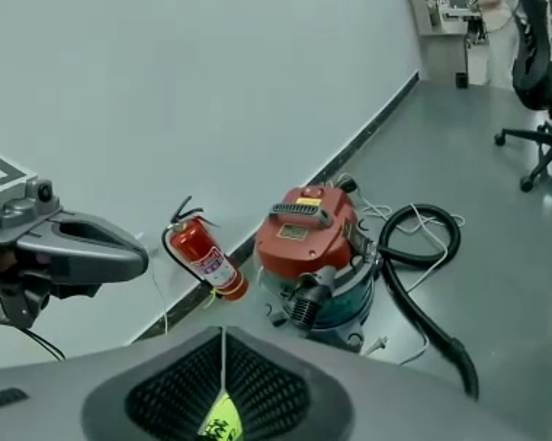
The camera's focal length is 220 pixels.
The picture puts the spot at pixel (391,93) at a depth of 149 centimeters.
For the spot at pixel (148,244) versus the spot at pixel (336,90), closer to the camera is the spot at pixel (148,244).
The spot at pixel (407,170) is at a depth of 111 centimeters.
